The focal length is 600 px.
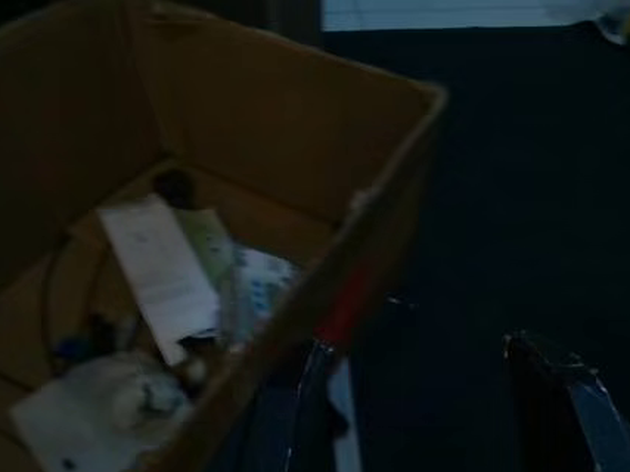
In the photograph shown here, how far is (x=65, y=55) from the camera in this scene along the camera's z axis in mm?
501

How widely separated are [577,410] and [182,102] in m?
0.529

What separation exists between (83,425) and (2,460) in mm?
55

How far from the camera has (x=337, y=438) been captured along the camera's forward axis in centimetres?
79.7

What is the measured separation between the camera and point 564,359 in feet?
0.286

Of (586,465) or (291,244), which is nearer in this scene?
(586,465)

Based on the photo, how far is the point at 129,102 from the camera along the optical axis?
566mm

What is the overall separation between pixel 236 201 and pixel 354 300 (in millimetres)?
224

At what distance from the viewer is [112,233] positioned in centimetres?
50.5

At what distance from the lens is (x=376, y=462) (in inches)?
30.40

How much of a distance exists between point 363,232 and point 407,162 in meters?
0.064

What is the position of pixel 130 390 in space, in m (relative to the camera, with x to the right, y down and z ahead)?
(-0.127, 0.108, 0.426)

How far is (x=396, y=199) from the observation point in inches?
15.56

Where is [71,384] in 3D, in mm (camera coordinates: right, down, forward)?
(-173, 107, 443)

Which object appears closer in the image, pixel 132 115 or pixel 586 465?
pixel 586 465

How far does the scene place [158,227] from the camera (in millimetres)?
511

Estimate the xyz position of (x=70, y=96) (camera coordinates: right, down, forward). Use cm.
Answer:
(-19.6, -11.1, 51.6)

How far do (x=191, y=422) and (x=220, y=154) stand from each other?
0.370 meters

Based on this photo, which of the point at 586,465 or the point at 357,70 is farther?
the point at 357,70

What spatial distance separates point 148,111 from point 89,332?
217 millimetres

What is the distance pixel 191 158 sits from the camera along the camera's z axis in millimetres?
608
